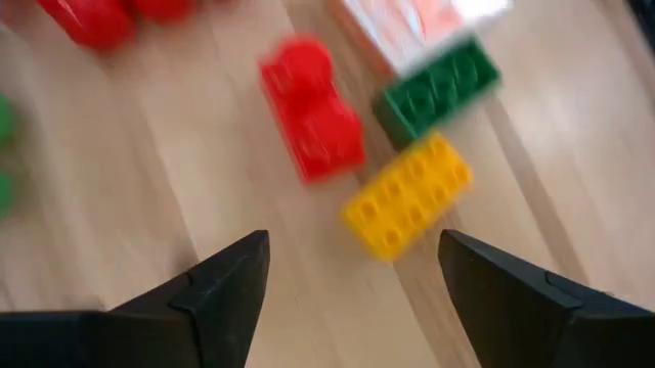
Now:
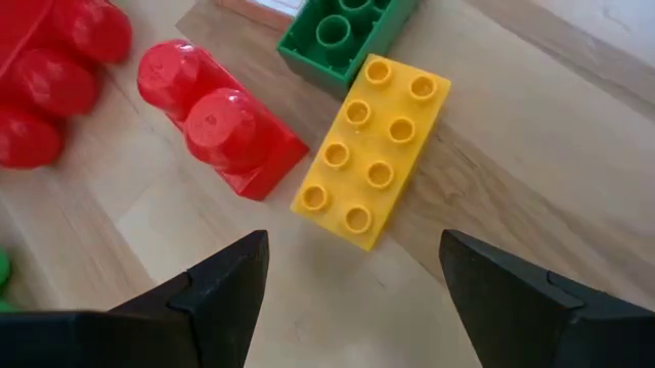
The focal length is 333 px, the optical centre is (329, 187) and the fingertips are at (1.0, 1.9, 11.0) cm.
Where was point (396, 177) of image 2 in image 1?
[424, 221]
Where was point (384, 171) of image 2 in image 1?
[418, 214]
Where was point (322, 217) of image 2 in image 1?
[366, 227]
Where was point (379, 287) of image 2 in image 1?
[367, 287]
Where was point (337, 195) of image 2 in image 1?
[383, 216]
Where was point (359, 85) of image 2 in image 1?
[425, 150]
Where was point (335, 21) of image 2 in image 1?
[423, 92]
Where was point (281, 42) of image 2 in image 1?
[386, 87]
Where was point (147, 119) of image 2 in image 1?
[225, 66]
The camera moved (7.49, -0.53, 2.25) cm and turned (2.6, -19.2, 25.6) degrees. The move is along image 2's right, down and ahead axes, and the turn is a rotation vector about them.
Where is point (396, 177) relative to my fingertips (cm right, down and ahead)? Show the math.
Same point in image 1: (424, 221)
Lens distortion: small
With the camera's turn undone = (424, 221) rotated by (-2.6, 19.2, -25.6) degrees = (570, 163)
Disparity in x = 570 - 396 = 174 px
Pixels from centre = 570 - 329 = 241 px
Depth = (focal length * move right - pixels from centre * move ahead) / disparity = (333 * 7.49 - 241 * 2.25) / 174 = (2494.17 - 542.25) / 174 = 1951.92 / 174 = 11.2 cm
Right of the camera = (x - centre x) * depth / focal length = (396 - 329) * 11.2 / 333 = 2.3 cm
Down from the camera = (y - centre y) * depth / focal length = (177 - 187) * 11.2 / 333 = -0.3 cm
From the fingertips = (right, down, depth) - fingertips = (2.3, -0.3, 11.2) - (1.0, 1.9, 11.0) = (1.3, -2.2, 0.2) cm
Would the fingertips close on that exact spot? no
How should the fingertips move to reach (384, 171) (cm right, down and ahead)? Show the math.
Same point in image 1: (418, 214)
Lens distortion: small
With the camera's turn undone = (418, 214) rotated by (-2.6, 19.2, -25.6) degrees = (559, 159)
Disparity in x = 559 - 384 = 175 px
Pixels from centre = 559 - 329 = 230 px
Depth = (focal length * move right - pixels from centre * move ahead) / disparity = (333 * 7.49 - 230 * 2.25) / 175 = (2494.17 - 517.5) / 175 = 1976.67 / 175 = 11.3 cm
Right of the camera = (x - centre x) * depth / focal length = (384 - 329) * 11.3 / 333 = 1.9 cm
Down from the camera = (y - centre y) * depth / focal length = (171 - 187) * 11.3 / 333 = -0.5 cm
From the fingertips = (right, down, depth) - fingertips = (1.9, -0.5, 11.3) - (1.0, 1.9, 11.0) = (0.9, -2.4, 0.3) cm
Would the fingertips close on that exact spot? no
